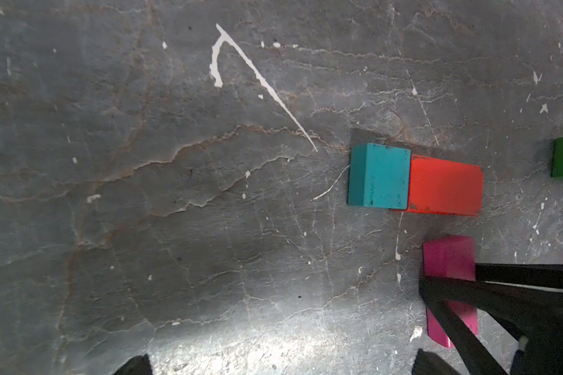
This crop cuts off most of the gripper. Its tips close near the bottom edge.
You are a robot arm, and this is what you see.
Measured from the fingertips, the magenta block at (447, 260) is 4.9 inches away.
